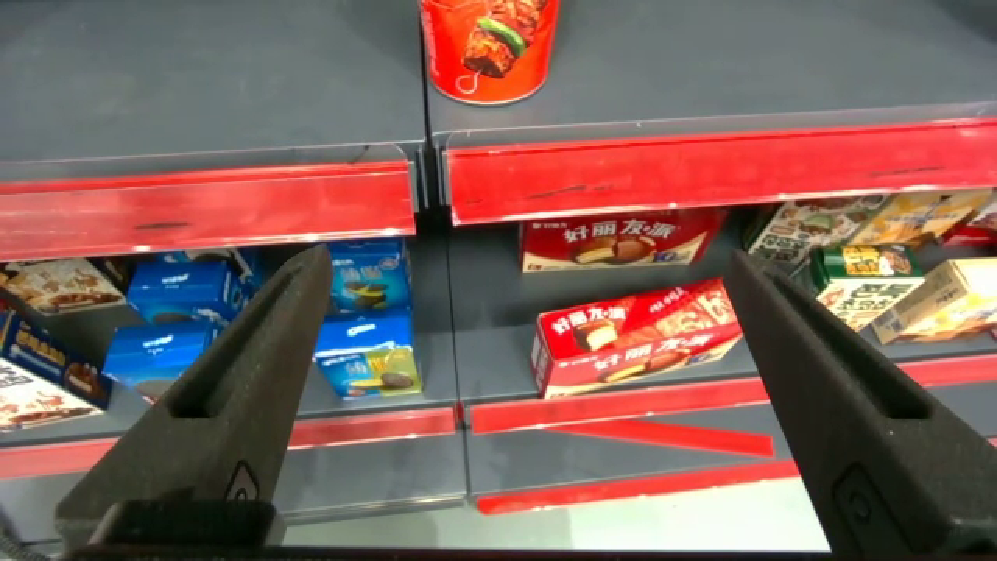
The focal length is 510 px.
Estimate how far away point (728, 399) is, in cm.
65.6
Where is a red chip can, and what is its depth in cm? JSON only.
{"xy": [489, 36], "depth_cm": 23.4}
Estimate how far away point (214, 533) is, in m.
0.06
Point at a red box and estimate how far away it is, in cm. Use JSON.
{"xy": [611, 342], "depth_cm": 54.1}
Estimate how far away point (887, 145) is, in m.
0.28
